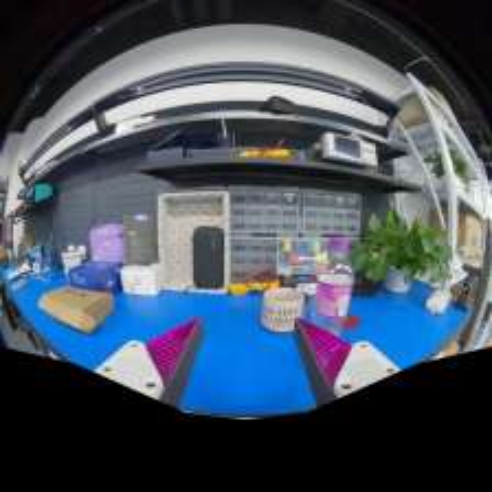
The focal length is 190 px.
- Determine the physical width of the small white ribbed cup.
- ~3.5 in.
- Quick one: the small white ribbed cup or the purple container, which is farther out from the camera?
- The purple container.
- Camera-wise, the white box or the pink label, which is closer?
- The pink label.
